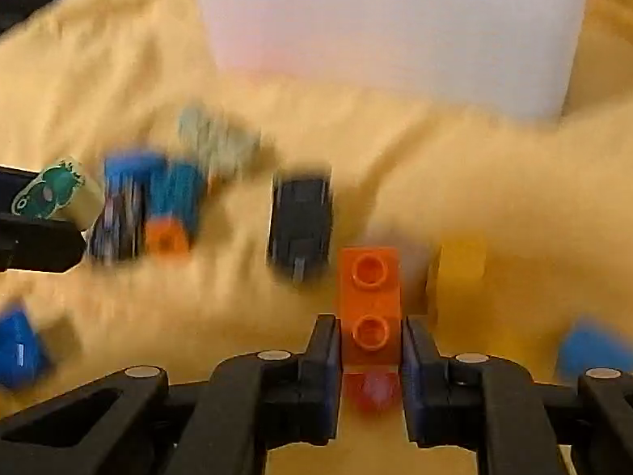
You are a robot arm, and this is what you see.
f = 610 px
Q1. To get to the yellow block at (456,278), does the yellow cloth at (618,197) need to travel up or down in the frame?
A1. down

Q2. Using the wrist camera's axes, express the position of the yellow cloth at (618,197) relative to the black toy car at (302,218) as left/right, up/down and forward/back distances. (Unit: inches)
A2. right: 6.3 inches, up: 0.4 inches, forward: 0.9 inches

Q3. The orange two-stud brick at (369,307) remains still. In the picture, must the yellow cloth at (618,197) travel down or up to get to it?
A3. down

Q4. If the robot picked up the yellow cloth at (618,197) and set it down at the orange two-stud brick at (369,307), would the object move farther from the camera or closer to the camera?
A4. closer

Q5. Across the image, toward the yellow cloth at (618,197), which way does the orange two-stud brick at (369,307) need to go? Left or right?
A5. right

